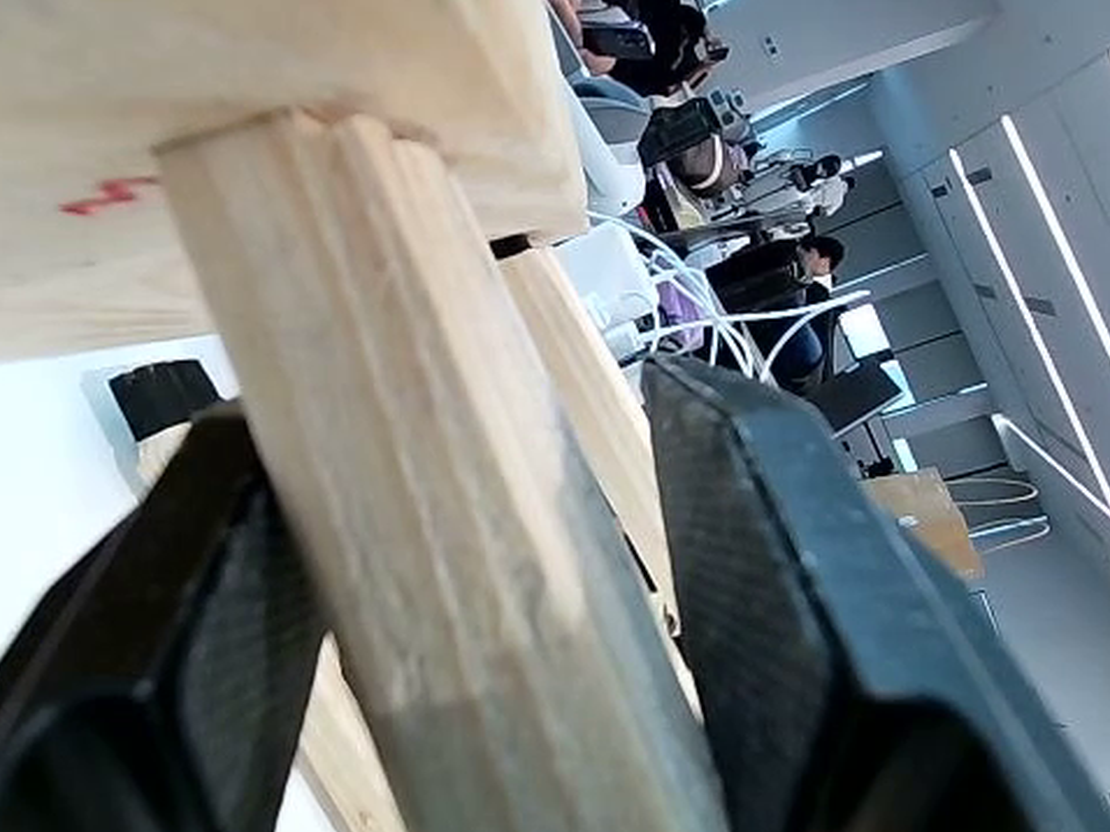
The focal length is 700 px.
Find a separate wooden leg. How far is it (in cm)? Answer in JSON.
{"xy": [512, 679], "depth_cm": 5.9}
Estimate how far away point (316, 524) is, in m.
0.064
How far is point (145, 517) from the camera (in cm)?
6.3
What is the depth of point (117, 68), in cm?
5.9
